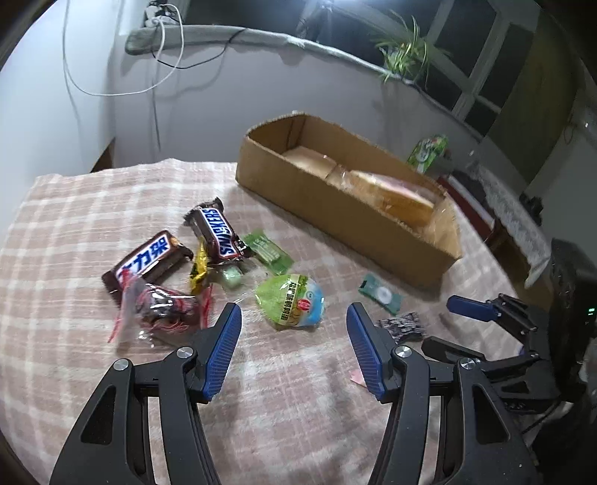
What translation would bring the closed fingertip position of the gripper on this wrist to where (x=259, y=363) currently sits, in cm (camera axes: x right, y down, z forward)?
(-2.3, 4.4, 1.1)

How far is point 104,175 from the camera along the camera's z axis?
19.8cm

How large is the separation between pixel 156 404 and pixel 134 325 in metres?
0.06

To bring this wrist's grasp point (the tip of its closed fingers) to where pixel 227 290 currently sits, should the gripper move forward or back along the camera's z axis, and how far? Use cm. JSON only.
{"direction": "forward", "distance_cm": 4.0}

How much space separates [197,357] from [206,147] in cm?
67.4

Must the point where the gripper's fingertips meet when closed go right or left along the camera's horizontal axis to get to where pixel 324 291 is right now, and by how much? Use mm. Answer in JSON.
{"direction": "right", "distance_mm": 26}

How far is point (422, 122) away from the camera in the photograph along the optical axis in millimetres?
705

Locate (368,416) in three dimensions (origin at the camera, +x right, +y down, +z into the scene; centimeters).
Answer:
(5.5, 12.5, 13.0)

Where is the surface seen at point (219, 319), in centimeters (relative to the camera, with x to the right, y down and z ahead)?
(-3.4, 3.3, 9.8)

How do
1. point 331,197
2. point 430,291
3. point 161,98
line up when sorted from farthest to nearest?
point 161,98 → point 430,291 → point 331,197

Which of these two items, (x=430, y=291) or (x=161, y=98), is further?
(x=161, y=98)

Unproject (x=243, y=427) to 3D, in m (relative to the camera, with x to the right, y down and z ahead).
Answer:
(-0.031, 0.112, 0.108)

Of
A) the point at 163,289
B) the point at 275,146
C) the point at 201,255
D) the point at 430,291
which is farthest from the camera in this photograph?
the point at 275,146

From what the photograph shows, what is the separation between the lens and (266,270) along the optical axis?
0.631ft

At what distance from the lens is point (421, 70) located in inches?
19.09

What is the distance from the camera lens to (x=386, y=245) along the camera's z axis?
0.677ft

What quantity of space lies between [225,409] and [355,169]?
342 millimetres

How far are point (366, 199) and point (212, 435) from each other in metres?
0.25

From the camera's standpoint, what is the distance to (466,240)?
0.35 meters

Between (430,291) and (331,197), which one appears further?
(430,291)

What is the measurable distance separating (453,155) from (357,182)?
1034 mm

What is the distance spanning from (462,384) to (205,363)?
8.9 centimetres

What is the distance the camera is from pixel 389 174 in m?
0.31

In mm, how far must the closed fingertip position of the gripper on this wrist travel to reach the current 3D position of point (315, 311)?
38

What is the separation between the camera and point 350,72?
0.52m

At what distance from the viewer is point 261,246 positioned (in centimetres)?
20.1

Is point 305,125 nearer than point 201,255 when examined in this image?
No
